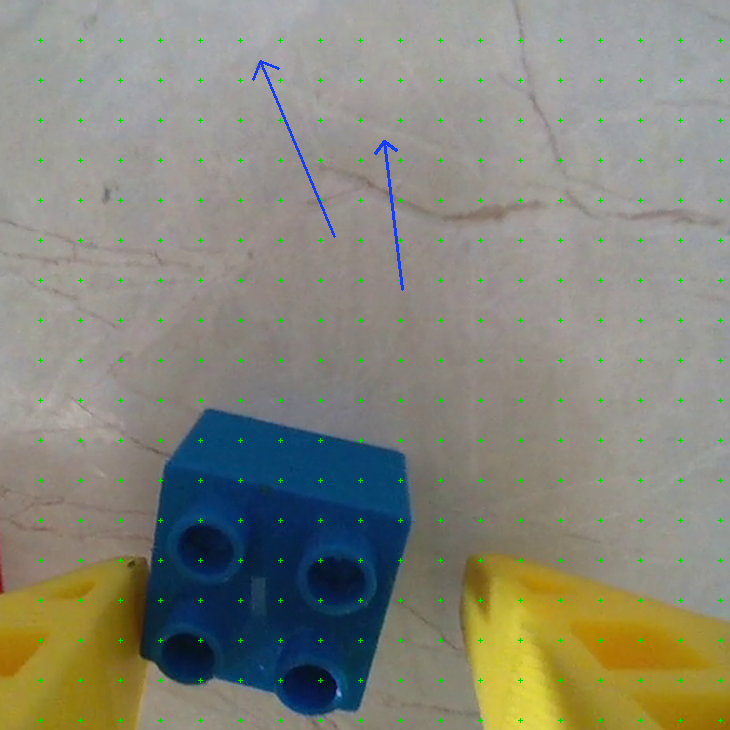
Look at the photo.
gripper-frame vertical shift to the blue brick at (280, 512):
up: 0.02 m
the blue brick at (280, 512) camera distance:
0.07 m
